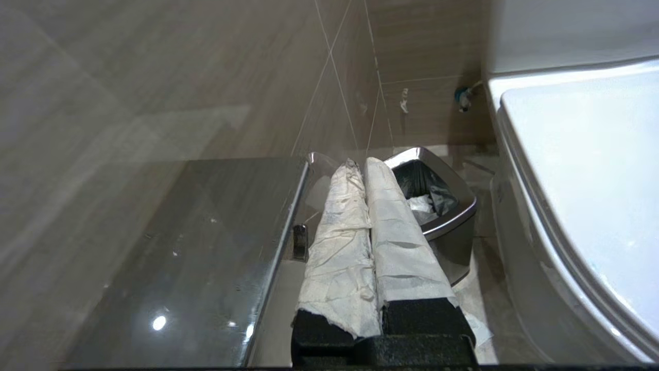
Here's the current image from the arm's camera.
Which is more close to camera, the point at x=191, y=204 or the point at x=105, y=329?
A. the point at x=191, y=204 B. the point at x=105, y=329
B. the point at x=105, y=329

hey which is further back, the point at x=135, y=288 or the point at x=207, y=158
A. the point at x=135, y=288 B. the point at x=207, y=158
B. the point at x=207, y=158

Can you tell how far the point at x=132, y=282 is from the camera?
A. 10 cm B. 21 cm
B. 21 cm

